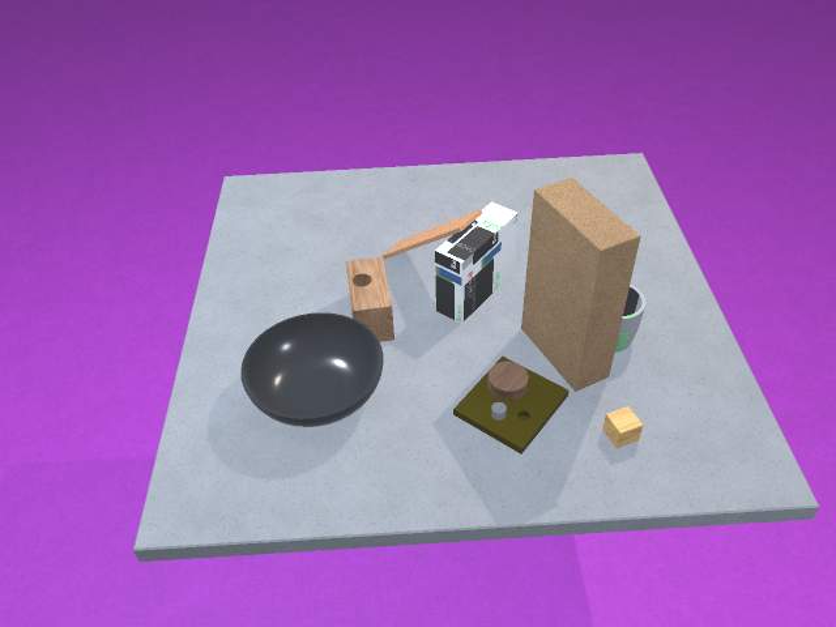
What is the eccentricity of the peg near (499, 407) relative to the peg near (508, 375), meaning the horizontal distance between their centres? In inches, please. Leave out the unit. 2
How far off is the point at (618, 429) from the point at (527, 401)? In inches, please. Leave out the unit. 5
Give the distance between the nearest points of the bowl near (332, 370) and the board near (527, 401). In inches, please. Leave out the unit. 4
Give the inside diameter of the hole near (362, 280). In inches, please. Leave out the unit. 1
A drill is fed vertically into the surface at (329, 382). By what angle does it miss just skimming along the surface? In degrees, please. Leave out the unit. 90
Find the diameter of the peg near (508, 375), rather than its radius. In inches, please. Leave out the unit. 2
